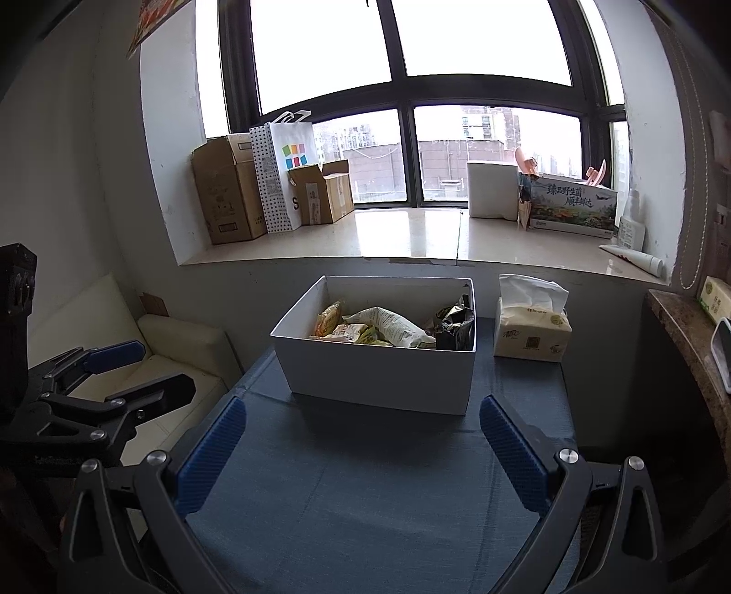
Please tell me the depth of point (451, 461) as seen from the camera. ~0.311 m
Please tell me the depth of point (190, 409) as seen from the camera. ~0.797 m
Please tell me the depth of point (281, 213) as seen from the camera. ~0.915 m
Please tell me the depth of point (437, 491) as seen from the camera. ~0.279 m
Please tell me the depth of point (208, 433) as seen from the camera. ~0.080 m
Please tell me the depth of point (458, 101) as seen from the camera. ~0.737 m
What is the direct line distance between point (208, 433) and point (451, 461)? ~0.321 m
